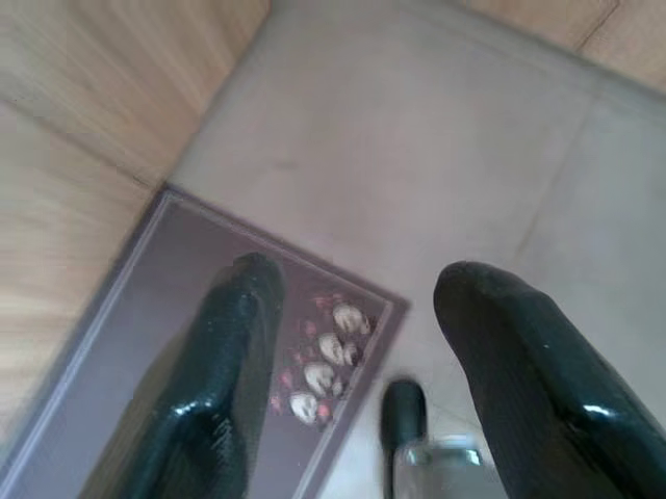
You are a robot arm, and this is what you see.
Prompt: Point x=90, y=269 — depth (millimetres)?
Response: 654

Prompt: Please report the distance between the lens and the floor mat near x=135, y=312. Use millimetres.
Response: 676

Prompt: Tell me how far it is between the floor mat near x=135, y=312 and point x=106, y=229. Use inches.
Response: 5.6

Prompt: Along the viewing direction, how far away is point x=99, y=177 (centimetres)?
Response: 56.7

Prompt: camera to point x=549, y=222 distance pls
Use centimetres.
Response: 70.5

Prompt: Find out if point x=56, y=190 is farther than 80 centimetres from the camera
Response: nope

